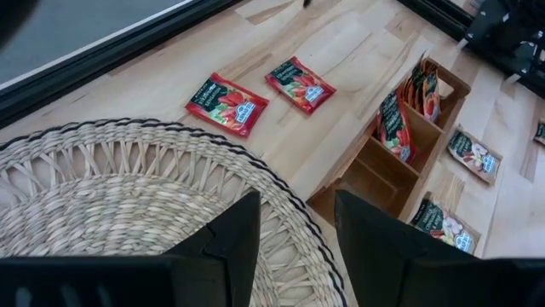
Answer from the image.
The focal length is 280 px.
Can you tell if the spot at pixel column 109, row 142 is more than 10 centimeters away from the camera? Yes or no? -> yes
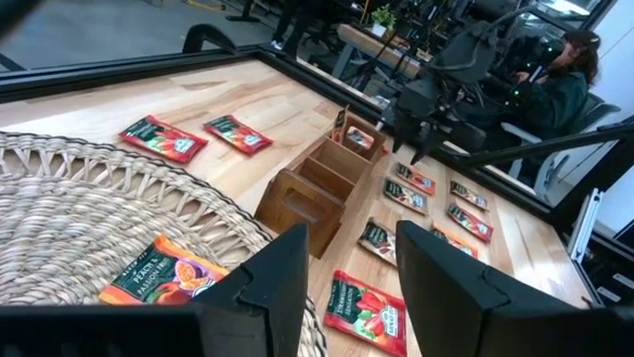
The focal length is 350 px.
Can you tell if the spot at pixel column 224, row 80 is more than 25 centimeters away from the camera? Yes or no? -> yes
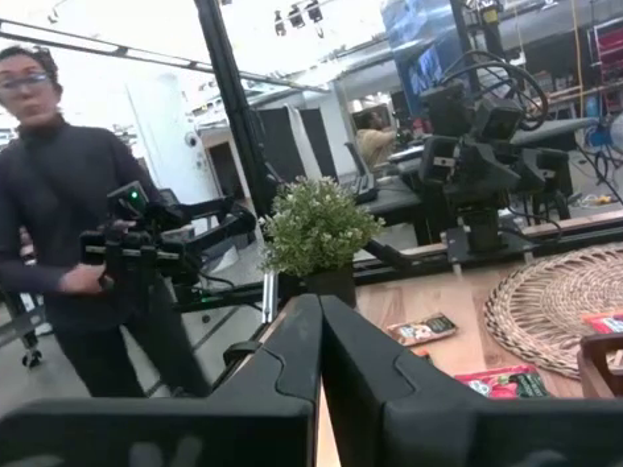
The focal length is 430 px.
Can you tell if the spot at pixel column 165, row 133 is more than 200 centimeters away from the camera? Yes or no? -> yes
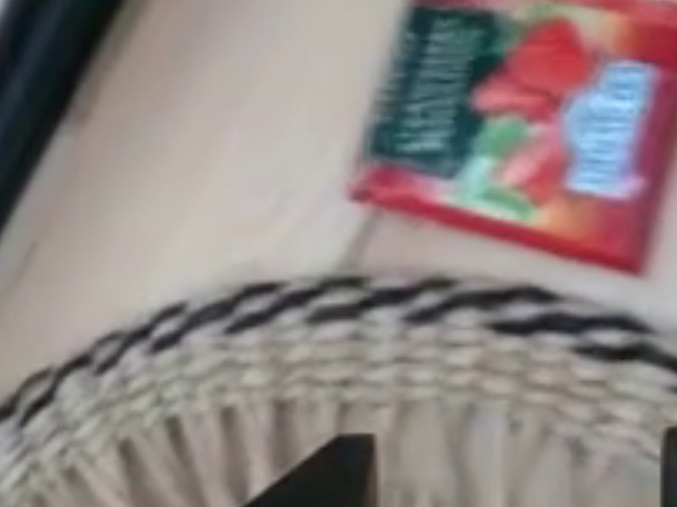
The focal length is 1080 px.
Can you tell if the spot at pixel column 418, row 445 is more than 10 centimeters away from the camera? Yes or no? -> yes
